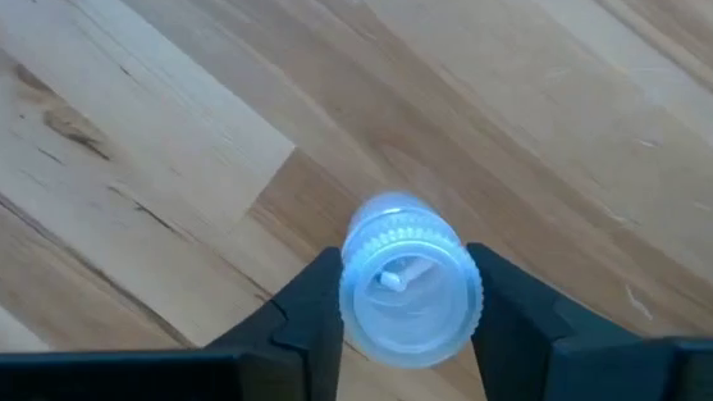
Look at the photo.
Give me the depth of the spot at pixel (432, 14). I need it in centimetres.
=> 14 centimetres.
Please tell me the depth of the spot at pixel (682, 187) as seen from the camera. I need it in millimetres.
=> 141 millimetres.
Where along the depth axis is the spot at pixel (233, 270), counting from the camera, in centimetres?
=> 16 centimetres.
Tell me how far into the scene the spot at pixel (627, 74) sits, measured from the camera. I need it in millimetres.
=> 137 millimetres.
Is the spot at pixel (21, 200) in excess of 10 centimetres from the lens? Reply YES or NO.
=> YES.
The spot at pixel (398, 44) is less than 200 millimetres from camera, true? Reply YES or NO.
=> YES.
